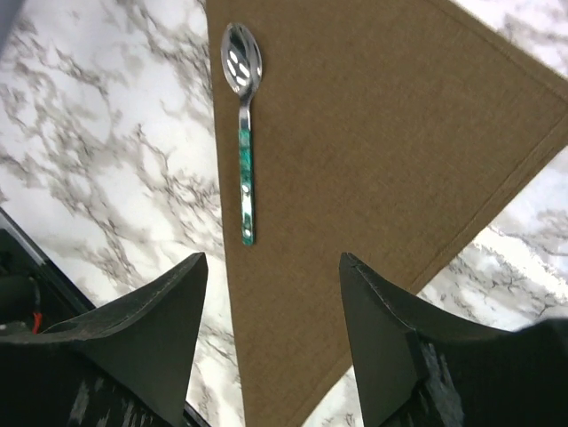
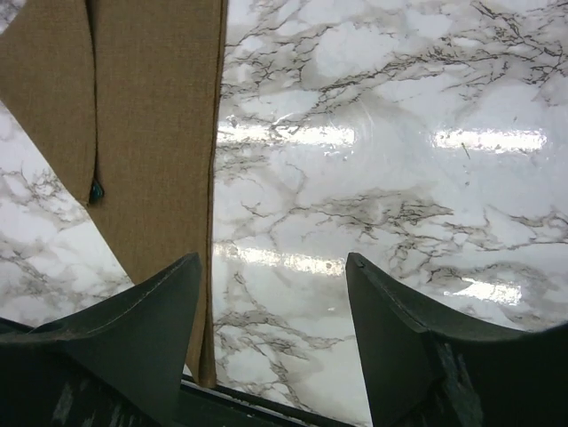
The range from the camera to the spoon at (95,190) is 39.8 cm.
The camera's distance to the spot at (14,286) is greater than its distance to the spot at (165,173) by 11.7 cm.
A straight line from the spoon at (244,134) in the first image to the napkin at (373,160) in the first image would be 13.0 cm long.
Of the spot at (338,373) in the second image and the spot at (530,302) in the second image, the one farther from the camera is the spot at (338,373) in the second image.
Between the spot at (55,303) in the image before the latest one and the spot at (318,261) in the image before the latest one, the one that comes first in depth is the spot at (318,261) in the image before the latest one.
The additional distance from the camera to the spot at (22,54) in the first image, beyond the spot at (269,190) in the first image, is 10.4 cm.
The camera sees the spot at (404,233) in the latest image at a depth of 28.8 cm.
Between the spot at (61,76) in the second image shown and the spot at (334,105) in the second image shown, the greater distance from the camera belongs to the spot at (61,76) in the second image shown.
